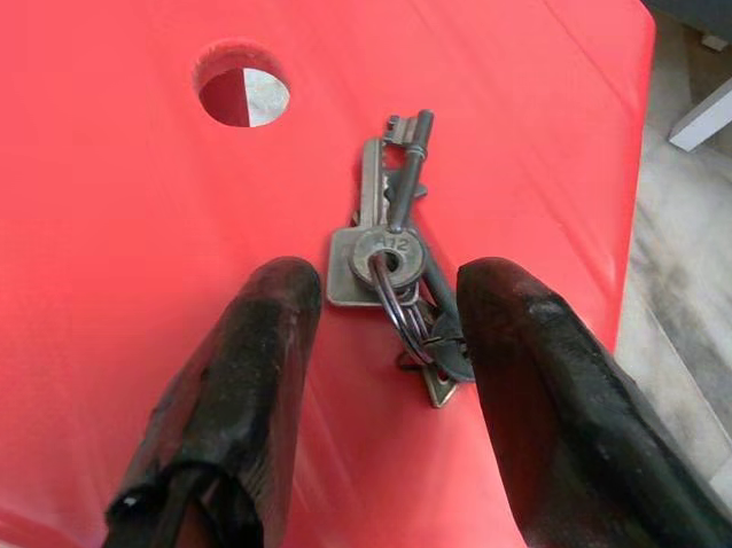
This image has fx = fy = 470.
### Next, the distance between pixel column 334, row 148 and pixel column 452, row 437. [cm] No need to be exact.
Roughly 8 cm

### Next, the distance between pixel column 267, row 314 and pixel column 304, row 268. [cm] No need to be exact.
Roughly 3 cm

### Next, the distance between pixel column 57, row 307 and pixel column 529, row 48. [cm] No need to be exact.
Roughly 17 cm

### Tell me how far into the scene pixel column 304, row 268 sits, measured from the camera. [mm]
Roughly 95 mm

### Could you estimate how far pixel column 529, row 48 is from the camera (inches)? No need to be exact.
Roughly 6 in

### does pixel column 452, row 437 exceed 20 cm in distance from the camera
No

